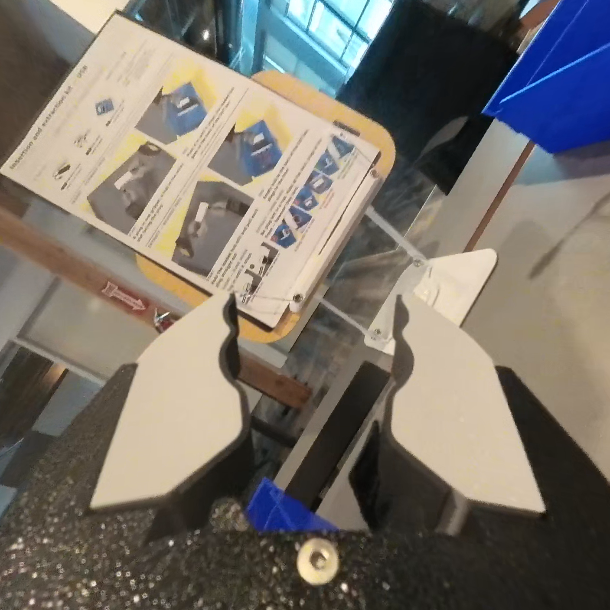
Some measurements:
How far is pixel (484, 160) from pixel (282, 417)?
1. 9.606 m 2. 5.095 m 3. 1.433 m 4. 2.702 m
4. 2.702 m
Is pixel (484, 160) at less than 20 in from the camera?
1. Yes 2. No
2. No
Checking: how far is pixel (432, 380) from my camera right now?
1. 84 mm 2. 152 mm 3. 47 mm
1. 84 mm
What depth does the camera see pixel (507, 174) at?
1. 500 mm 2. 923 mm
1. 500 mm
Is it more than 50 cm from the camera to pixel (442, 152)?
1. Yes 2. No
1. Yes
